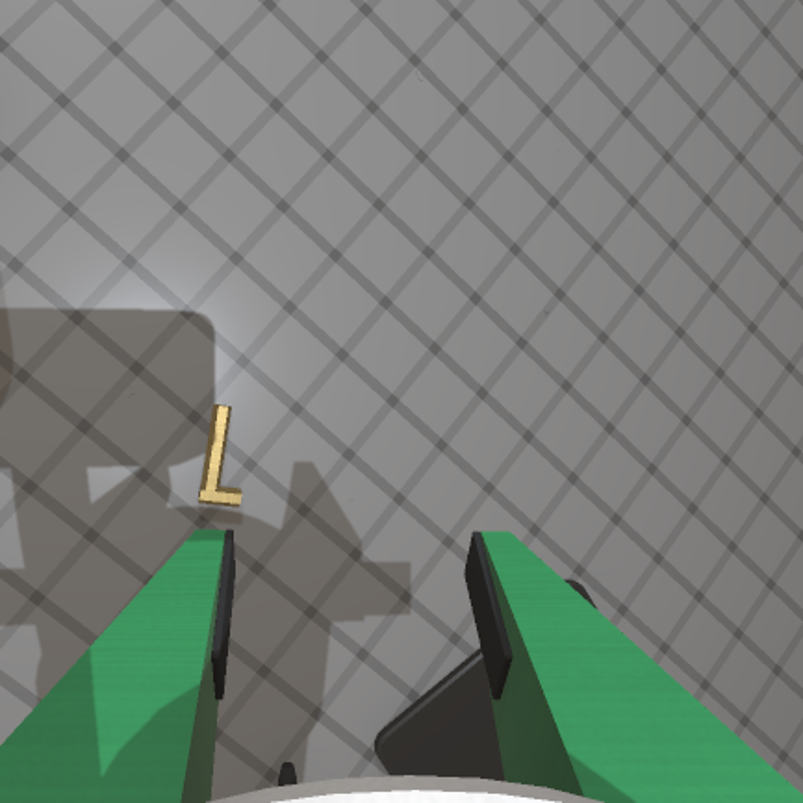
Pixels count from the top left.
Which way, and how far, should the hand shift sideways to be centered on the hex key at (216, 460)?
Left: 5.5 centimetres.
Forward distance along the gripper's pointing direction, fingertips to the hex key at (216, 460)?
19.2 centimetres.
